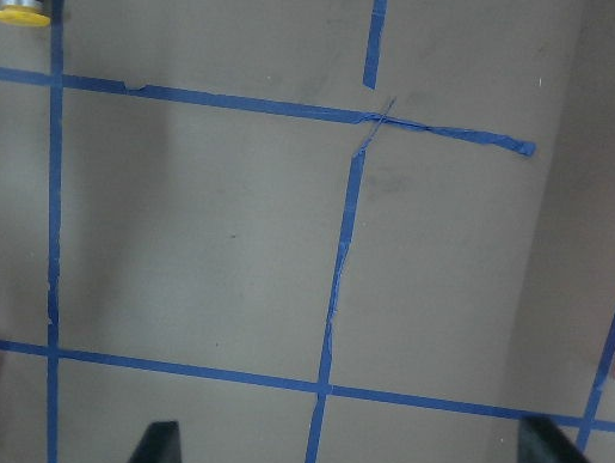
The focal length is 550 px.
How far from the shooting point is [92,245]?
46.8cm

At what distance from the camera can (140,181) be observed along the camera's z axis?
45.2cm

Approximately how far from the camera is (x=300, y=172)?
1.459 feet

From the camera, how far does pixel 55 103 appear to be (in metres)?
0.439

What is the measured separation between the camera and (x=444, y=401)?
0.492m

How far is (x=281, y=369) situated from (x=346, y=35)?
0.284m

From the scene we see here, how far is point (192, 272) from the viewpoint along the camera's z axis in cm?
47.1

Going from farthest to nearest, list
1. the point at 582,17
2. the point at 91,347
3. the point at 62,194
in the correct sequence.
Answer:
the point at 91,347, the point at 62,194, the point at 582,17

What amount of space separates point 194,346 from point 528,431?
38.7cm

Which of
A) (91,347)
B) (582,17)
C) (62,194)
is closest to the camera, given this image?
(582,17)

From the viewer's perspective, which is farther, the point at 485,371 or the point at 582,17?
the point at 485,371

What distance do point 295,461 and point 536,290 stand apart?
26.6 cm

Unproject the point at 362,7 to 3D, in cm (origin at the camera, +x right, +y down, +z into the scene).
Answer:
(4.1, -16.5, 41.1)

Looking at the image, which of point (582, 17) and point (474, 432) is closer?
point (582, 17)

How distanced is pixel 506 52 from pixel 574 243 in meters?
0.163

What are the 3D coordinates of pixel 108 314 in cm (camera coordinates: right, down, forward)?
(-17.5, 7.2, 48.4)

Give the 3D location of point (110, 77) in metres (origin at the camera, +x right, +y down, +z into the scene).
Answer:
(-0.154, -0.120, 0.431)

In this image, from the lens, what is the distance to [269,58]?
0.422 meters

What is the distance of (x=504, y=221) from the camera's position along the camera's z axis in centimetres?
44.8

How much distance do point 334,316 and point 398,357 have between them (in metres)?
0.067

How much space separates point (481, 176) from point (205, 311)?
255 mm

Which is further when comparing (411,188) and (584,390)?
(584,390)

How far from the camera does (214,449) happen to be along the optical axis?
1.691 ft
